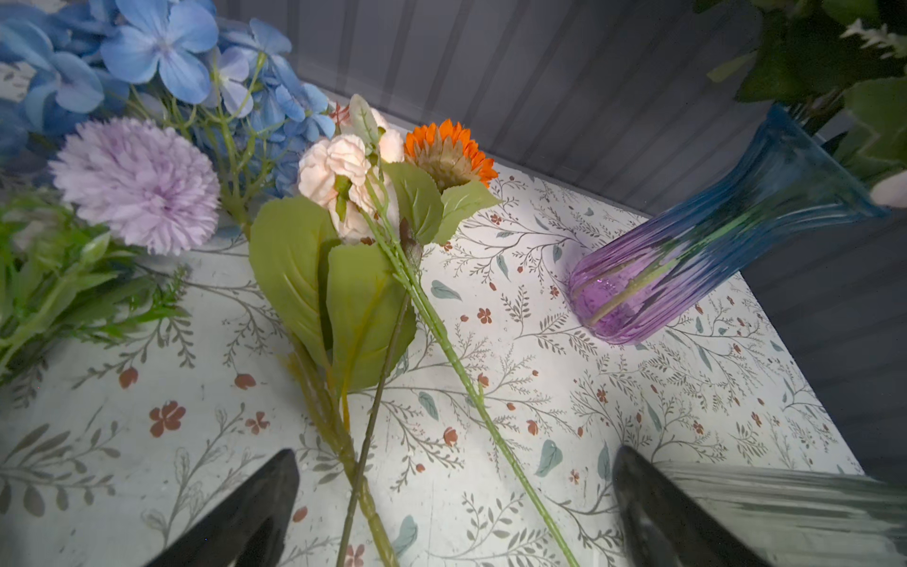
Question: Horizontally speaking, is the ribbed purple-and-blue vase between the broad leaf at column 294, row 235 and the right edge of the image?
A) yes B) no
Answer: A

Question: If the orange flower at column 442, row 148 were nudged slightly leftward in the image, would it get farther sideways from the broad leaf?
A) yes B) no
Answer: B

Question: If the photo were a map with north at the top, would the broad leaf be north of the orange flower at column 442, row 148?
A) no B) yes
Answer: A

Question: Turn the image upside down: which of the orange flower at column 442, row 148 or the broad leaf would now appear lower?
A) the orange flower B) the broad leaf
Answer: A

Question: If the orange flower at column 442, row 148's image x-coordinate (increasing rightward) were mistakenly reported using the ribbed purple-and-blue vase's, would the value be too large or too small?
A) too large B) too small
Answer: A

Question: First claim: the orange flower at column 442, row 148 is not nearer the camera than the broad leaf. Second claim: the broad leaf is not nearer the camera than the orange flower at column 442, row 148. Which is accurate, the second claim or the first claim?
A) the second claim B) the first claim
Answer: B

